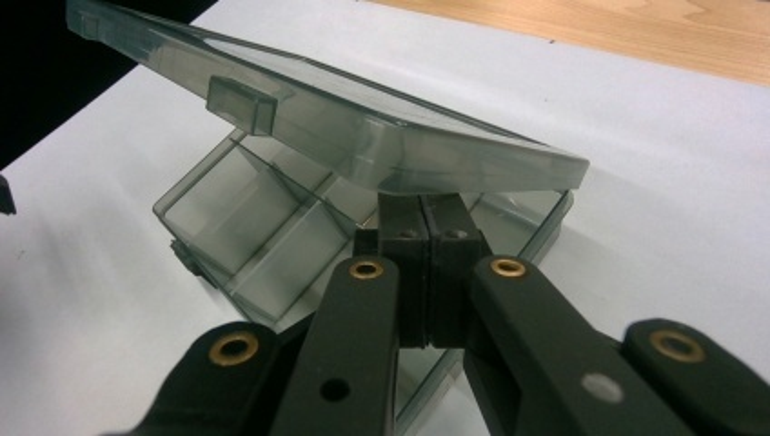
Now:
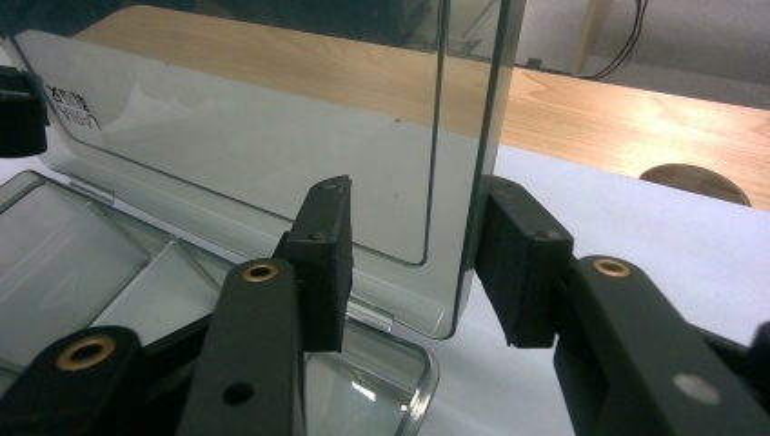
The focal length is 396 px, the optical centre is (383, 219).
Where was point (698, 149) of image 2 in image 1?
out of view
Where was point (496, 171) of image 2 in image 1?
[635, 83]
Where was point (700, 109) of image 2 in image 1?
out of view
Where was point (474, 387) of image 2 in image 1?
[594, 228]
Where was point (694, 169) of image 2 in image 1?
out of view
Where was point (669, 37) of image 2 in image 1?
out of view
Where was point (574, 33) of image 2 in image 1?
out of view
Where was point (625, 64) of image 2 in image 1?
out of view
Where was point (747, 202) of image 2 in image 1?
out of view
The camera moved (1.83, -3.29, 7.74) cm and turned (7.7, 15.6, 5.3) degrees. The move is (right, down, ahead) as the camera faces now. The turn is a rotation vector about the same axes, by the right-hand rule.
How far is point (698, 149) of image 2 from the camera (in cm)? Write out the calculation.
Match in image 1: out of view, so can't triangulate
Depth ~ 21.0 cm
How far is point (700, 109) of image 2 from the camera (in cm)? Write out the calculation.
Match in image 1: out of view, so can't triangulate
Depth ~ 22.7 cm
